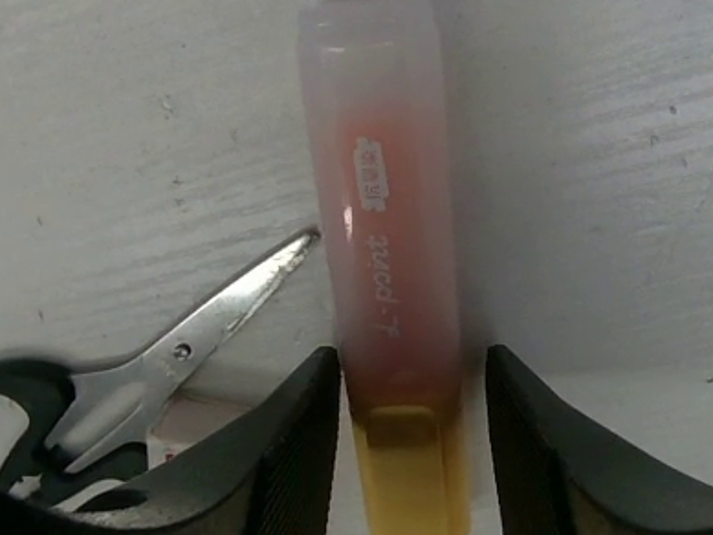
From the lens, the spot at pixel (598, 206) is about 0.13 meters away.
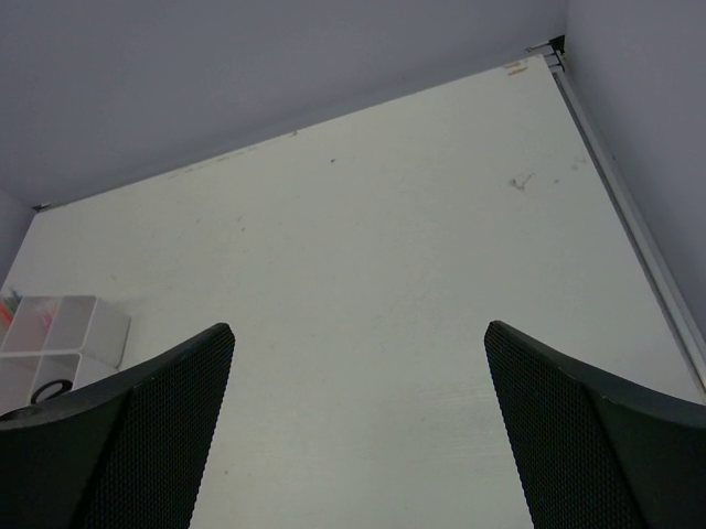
From the lens, the spot at pixel (193, 170) is about 0.86 meters away.
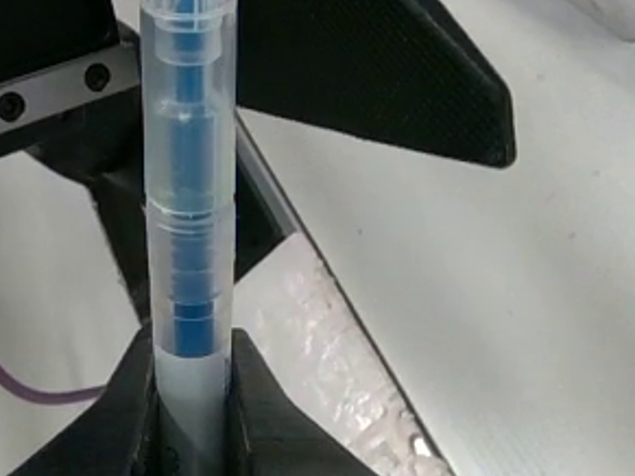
From the lens, the spot at pixel (147, 308) is about 0.54 meters away.
